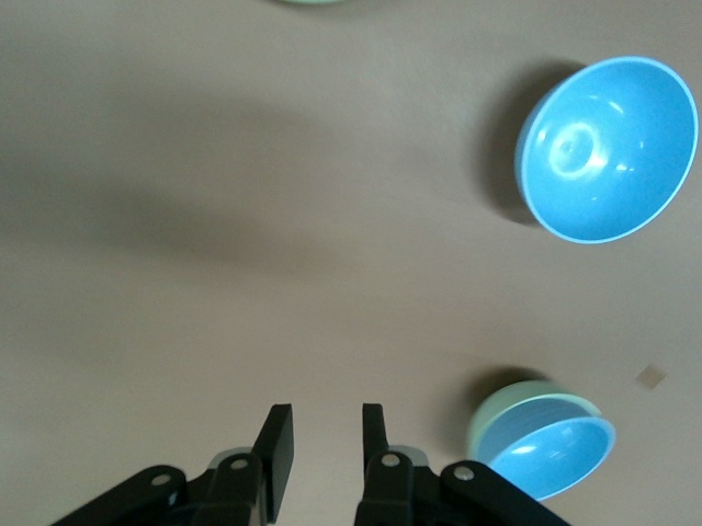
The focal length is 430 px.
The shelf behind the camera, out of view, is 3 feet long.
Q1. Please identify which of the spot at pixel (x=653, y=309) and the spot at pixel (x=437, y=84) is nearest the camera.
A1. the spot at pixel (x=437, y=84)

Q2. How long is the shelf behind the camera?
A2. 3 feet

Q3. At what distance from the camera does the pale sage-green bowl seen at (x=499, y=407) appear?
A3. 40 centimetres

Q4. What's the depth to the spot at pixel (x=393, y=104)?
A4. 34 centimetres

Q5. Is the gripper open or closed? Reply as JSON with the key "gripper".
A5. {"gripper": "open"}

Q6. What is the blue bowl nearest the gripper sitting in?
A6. It is sitting in a pale green bowl.

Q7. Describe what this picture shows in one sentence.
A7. A black two-fingered gripper reaches over a plain light surface with a blue bowl at the upper right, a blue bowl stacked with a pale green one at the lower right, and a sliver of something pale green at the top edge.

